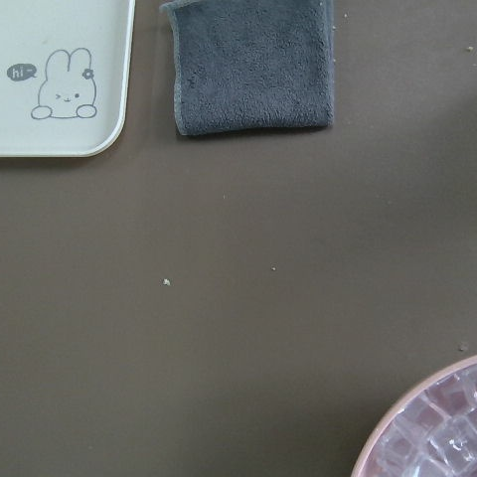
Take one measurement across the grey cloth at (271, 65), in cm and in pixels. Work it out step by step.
Real size ≈ 12.3 cm
Edge pixels: (176, 67), (332, 65)
Size in the image = √((332 − 176)² + (67 − 65)²) = 156 px
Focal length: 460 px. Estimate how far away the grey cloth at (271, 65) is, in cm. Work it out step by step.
Distance = focal length × real size ÷ size in the image = 460 × 12.3 ÷ 156 = 36.3 cm
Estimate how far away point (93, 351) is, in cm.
35.7
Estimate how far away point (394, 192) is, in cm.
33.8
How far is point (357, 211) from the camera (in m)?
0.34
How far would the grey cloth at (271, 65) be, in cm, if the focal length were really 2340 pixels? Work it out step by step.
Distance = focal length × real size ÷ size in the image = 2340 × 12.3 ÷ 156 = 184.5 cm
